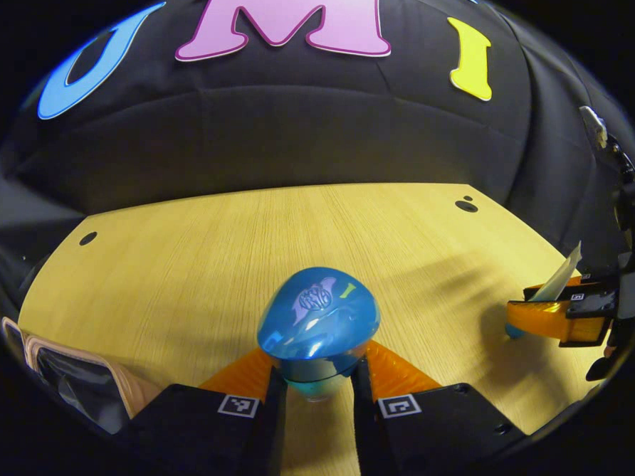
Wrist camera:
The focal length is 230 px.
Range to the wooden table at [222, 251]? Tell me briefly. The depth of the wooden table at [222, 251] is 29.2 cm.
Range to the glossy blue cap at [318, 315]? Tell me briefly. The depth of the glossy blue cap at [318, 315] is 8.4 cm.
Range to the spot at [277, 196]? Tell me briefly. The depth of the spot at [277, 196] is 42.8 cm.
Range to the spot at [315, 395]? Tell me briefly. The depth of the spot at [315, 395] is 11.3 cm.
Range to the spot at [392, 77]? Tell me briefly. The depth of the spot at [392, 77] is 30.7 cm.
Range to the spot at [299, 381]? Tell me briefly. The depth of the spot at [299, 381] is 9.1 cm.
